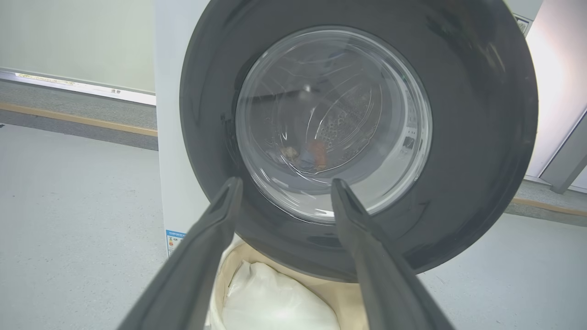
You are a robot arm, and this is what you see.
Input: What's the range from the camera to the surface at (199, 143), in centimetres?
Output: About 40.2 centimetres
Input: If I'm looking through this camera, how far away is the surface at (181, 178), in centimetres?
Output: About 47.4 centimetres
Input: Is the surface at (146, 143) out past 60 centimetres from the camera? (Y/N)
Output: Y
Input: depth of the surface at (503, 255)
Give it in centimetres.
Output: About 91.3 centimetres
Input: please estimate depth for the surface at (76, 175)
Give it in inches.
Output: About 34.5 inches
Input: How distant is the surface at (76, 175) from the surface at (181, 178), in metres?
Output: About 0.749 metres
